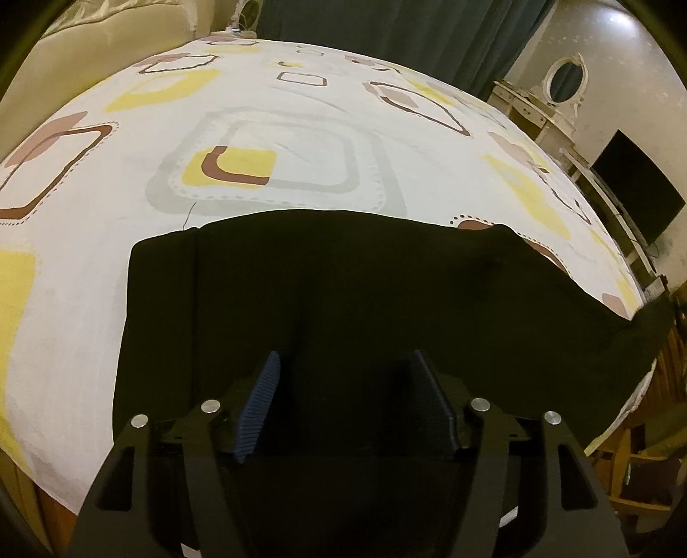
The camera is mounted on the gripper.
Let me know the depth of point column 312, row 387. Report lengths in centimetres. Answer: 11.1
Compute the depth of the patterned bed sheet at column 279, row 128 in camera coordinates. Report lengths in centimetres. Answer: 27.3
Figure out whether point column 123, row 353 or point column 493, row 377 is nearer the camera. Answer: point column 123, row 353
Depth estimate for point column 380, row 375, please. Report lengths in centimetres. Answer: 12.2
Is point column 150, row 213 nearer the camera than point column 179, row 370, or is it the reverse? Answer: point column 179, row 370
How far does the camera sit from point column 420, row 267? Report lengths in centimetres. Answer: 16.6
